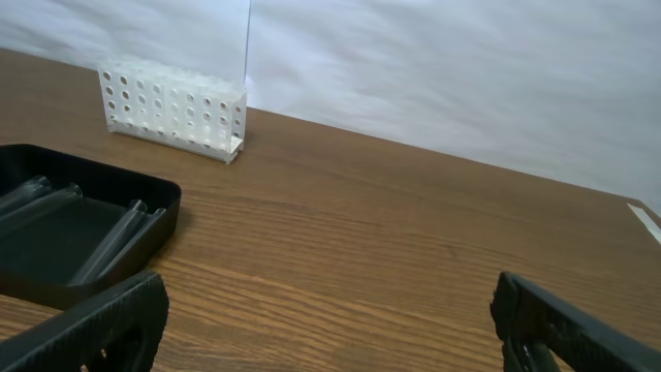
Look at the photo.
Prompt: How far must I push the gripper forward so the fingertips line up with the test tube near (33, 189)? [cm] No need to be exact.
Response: approximately 22 cm

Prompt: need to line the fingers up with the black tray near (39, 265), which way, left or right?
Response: left

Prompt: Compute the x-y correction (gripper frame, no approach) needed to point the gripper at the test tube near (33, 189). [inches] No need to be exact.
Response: 12 in to the left; 3 in down

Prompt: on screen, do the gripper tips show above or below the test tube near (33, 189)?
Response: below

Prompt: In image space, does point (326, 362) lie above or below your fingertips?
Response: below

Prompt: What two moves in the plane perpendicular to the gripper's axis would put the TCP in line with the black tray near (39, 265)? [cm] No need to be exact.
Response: 24 cm to the left; 11 cm down

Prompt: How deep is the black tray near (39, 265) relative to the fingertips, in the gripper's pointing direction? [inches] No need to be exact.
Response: approximately 5 in

